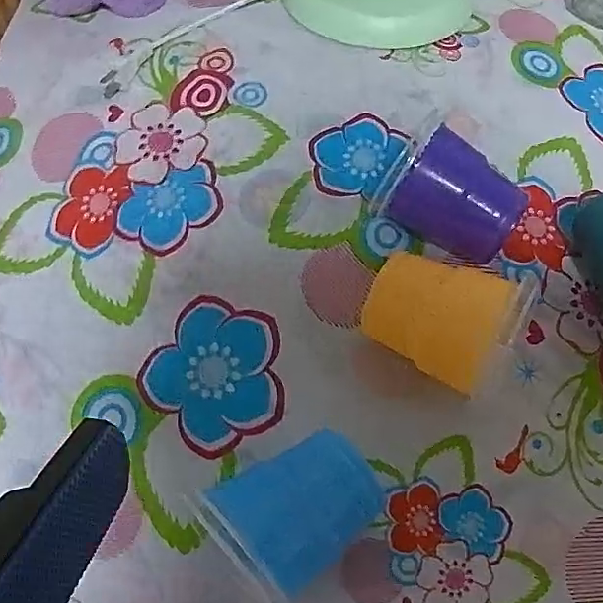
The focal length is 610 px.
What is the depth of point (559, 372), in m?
0.355
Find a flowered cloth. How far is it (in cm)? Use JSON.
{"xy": [159, 260], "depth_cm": 37.1}
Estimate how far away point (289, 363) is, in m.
0.345
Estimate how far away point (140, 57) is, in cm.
45.7
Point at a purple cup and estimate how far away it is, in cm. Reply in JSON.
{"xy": [444, 192], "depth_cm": 34.7}
